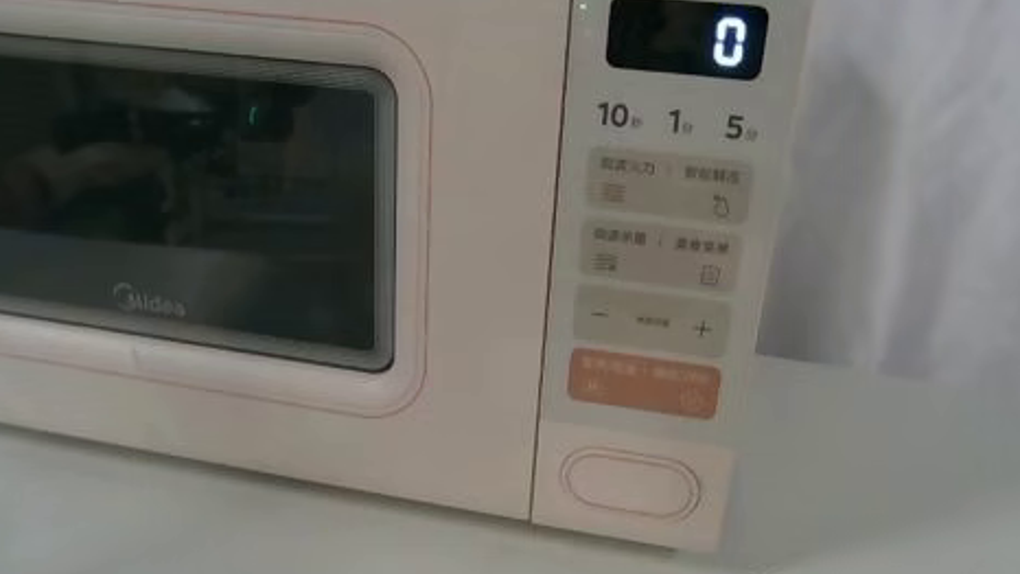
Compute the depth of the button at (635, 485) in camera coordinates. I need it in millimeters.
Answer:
356 mm, roughly.
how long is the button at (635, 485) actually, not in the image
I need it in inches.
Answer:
around 2.3 in
